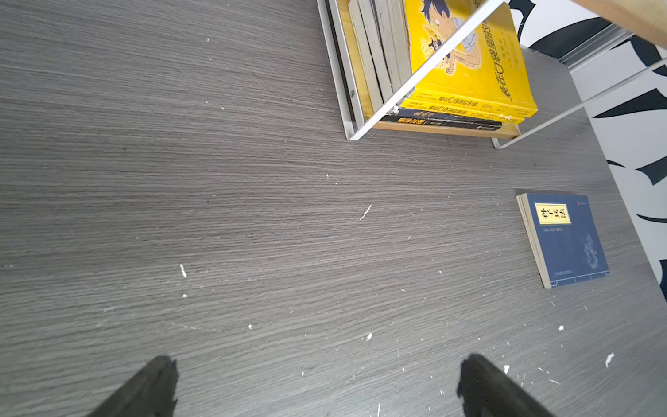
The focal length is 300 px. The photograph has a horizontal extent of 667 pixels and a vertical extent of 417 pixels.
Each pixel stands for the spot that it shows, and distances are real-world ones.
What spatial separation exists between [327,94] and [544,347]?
16.10 inches

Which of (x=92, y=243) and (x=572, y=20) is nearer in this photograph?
(x=92, y=243)

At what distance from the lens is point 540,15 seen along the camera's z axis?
0.641 meters

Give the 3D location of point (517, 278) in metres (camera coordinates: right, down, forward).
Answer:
(0.247, 0.089, 0.420)

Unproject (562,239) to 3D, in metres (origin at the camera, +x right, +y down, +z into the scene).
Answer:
(0.350, 0.045, 0.480)

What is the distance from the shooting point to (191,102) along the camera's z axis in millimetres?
266

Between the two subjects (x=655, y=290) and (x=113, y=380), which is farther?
(x=655, y=290)

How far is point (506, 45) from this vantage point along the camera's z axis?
0.385m

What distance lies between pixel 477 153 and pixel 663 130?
51.8cm

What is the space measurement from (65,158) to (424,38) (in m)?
0.328

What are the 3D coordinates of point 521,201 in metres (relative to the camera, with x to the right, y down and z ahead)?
(0.288, -0.010, 0.477)

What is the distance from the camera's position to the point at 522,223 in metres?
0.465

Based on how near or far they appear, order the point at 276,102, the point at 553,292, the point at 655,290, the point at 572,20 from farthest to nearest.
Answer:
the point at 572,20, the point at 655,290, the point at 553,292, the point at 276,102

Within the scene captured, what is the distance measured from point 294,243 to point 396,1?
0.245 meters

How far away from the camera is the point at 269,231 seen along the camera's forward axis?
0.881 feet

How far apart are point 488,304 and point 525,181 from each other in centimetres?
23.0

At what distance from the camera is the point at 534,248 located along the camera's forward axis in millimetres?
456

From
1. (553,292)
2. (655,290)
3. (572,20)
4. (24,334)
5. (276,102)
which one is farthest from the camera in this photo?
(572,20)

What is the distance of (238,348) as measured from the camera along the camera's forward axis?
230mm

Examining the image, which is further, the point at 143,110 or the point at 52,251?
the point at 143,110

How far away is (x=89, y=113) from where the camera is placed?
22.3cm

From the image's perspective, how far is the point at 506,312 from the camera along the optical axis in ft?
1.280

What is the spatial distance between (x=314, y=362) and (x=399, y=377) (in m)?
0.092
